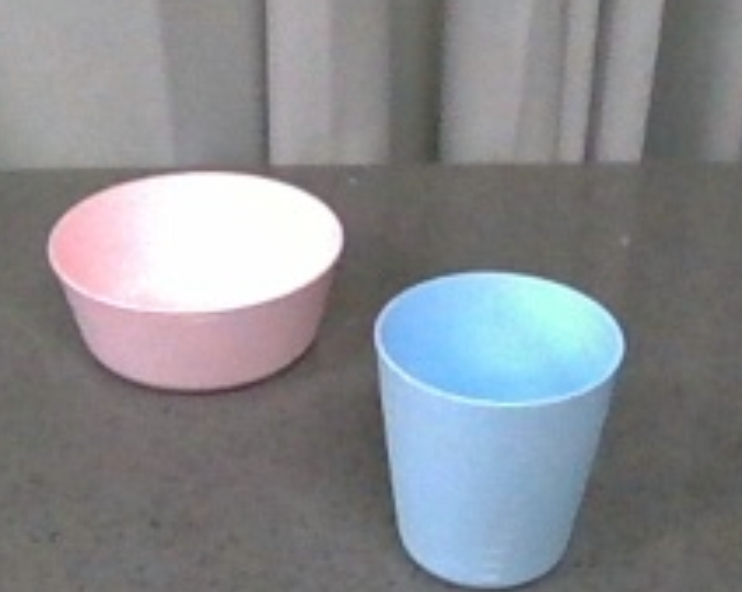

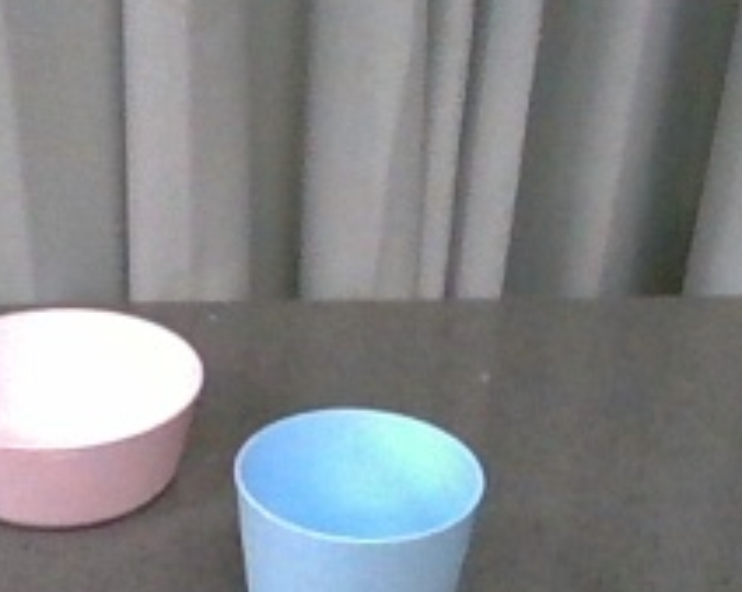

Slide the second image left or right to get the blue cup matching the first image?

right

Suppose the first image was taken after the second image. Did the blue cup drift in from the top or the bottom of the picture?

the bottom

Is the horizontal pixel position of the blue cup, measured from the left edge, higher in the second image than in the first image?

no

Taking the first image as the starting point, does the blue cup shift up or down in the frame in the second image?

down

